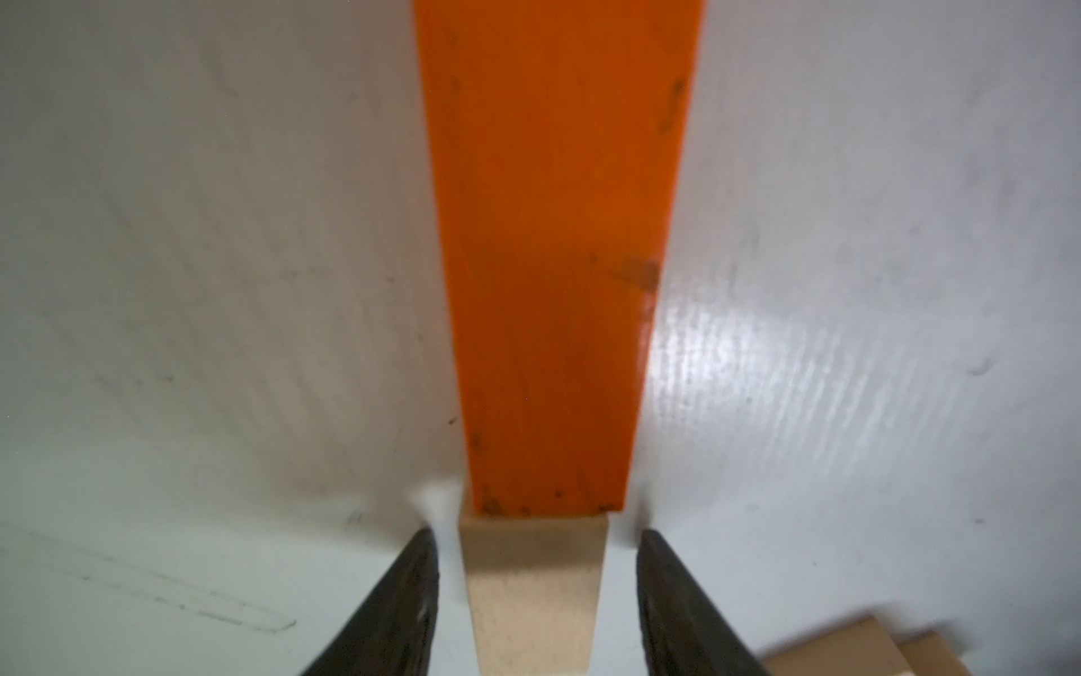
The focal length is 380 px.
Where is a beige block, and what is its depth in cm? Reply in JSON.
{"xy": [535, 561], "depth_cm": 7.6}
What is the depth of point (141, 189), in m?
0.055
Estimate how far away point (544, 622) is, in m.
0.087
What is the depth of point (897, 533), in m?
0.098
